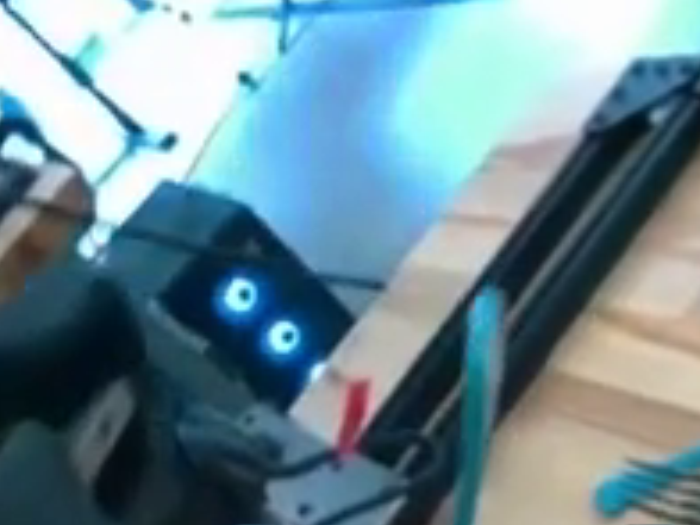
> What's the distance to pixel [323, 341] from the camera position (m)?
In this image, the depth of pixel [323, 341] is roughly 2.168 m.
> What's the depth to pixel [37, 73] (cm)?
Pixel [37, 73] sits 421.0 cm from the camera.
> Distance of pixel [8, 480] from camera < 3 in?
no
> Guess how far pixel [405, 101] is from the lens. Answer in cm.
Seen from the camera, pixel [405, 101] lies at a depth of 316.6 cm.
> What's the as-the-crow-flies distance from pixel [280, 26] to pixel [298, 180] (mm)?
Pixel [280, 26] and pixel [298, 180] sit about 1075 mm from each other.
